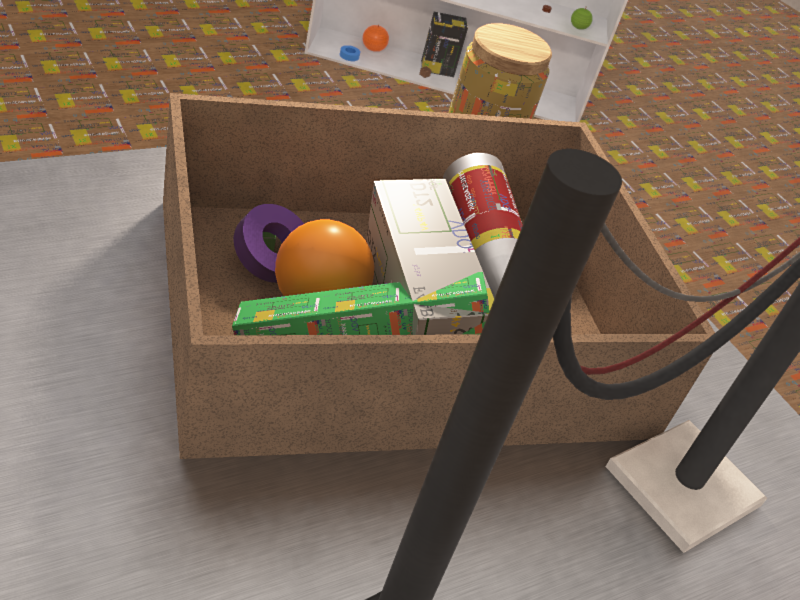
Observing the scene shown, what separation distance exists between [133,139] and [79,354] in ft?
5.525

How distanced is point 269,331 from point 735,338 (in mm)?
1780

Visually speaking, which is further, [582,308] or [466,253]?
[582,308]

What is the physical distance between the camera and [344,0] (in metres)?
2.874

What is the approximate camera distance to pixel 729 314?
2.324 m

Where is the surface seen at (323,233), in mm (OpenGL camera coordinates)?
(-62, 54, -775)

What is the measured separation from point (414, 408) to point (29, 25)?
2300 mm

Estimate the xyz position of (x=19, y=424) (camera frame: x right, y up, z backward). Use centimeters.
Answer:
(-27.3, -8.9, -68.4)

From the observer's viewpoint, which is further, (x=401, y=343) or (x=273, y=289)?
(x=273, y=289)

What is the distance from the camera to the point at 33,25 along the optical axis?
102.40 inches

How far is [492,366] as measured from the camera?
421 millimetres

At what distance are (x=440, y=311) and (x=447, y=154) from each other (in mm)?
258

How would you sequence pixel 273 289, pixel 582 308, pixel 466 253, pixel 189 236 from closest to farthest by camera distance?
pixel 189 236, pixel 466 253, pixel 273 289, pixel 582 308

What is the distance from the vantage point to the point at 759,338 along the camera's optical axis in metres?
2.280

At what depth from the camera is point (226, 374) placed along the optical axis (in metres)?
0.640

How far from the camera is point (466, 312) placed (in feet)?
2.344

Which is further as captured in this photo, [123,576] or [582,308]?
[582,308]

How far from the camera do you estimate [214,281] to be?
2.728 ft

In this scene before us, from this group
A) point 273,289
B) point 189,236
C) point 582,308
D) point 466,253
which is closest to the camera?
point 189,236

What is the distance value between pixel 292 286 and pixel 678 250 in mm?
1890

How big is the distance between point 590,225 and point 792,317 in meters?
0.336

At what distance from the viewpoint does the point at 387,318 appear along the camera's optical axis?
719 millimetres

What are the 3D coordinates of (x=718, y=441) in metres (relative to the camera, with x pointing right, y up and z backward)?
(0.241, -0.107, -0.720)
